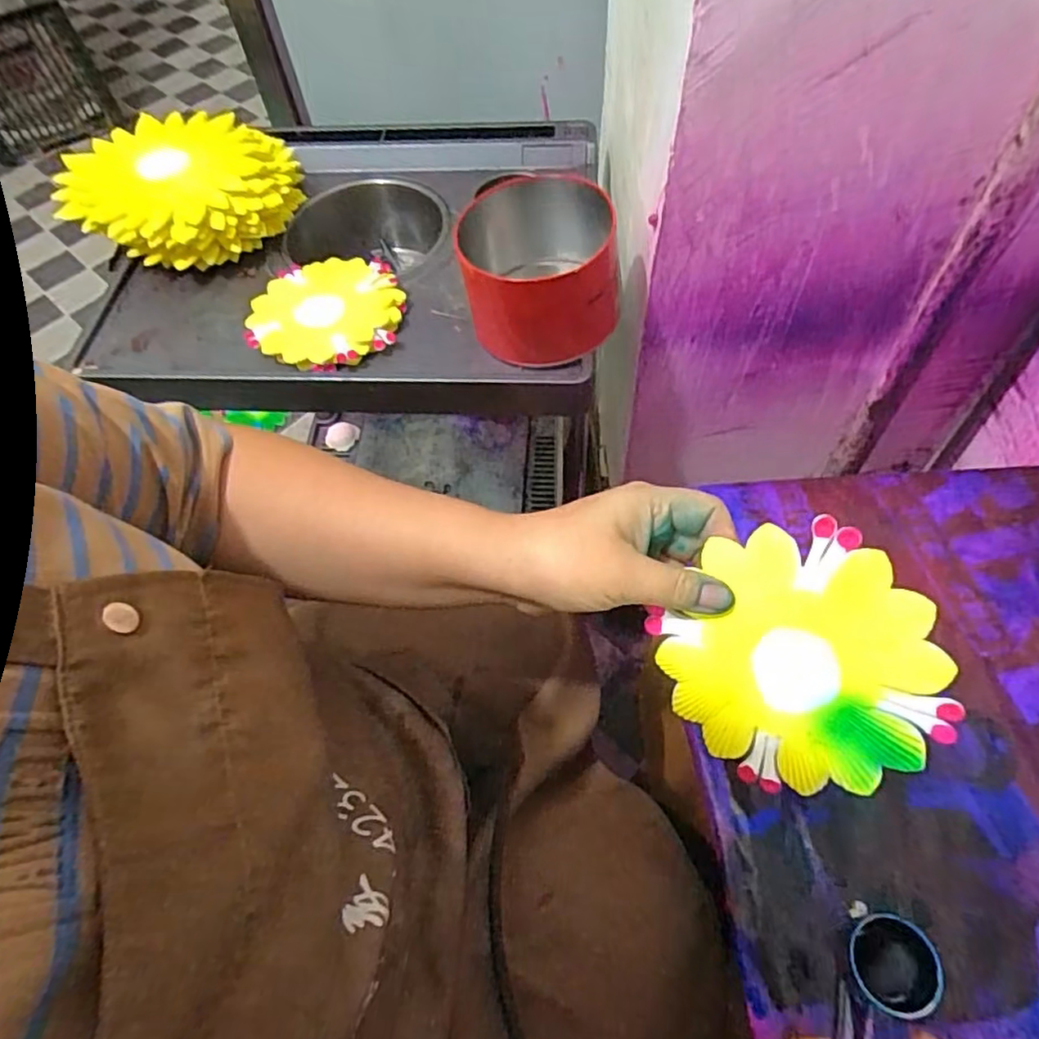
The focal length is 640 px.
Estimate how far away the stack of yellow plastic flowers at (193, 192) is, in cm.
64.8
